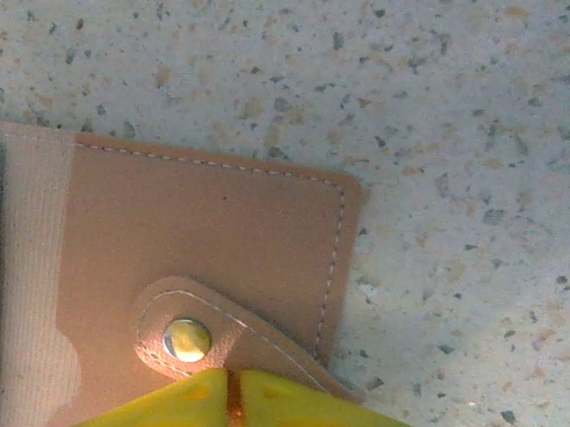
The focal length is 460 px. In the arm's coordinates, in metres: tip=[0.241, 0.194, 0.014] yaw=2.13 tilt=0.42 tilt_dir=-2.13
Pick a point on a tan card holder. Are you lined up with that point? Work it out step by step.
Tan card holder: pixel (130, 237)
Where the gripper would land: (241, 380)
Error right in the image ~ -0.024 m
Error up in the image ~ 0.031 m
Image right, in the arm's axes = (cos(yaw), sin(yaw)) = (cos(2.13), sin(2.13)) = (-0.531, 0.848)
Image up, in the arm's axes = (-sin(yaw), cos(yaw)) = (-0.848, -0.531)
Move = error right * image right + error up * image up = -0.024 * (-0.531, 0.848) + 0.031 * (-0.848, -0.531) = (-0.014, -0.037) m
Target = tip + move = (0.241, 0.194) + (-0.014, -0.037) = (0.227, 0.157) m
Length of the move = sqrt((-0.014)**2 + (-0.037)**2) = 0.040 m
Lined up (within 0.02 m)? 0.040 >= 0.02, so no
